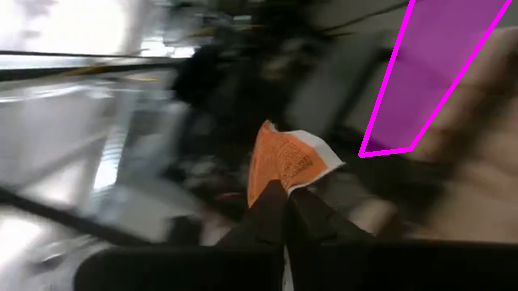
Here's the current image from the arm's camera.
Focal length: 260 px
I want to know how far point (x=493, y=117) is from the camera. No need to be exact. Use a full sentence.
The distance from the camera to point (x=493, y=117) is 504 mm.
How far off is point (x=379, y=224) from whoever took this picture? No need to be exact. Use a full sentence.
Point (x=379, y=224) has a depth from the camera of 636 mm.
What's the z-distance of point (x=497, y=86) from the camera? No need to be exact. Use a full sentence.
Point (x=497, y=86) is at a depth of 513 mm.
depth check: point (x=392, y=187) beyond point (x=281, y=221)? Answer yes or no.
Yes
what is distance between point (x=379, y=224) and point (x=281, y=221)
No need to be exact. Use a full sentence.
The distance separating point (x=379, y=224) and point (x=281, y=221) is roughly 659 mm.
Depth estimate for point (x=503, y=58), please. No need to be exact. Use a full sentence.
Point (x=503, y=58) lies at roughly 522 mm from the camera.
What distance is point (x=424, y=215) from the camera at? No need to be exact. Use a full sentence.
Measured from the camera, point (x=424, y=215) is 547 mm away.
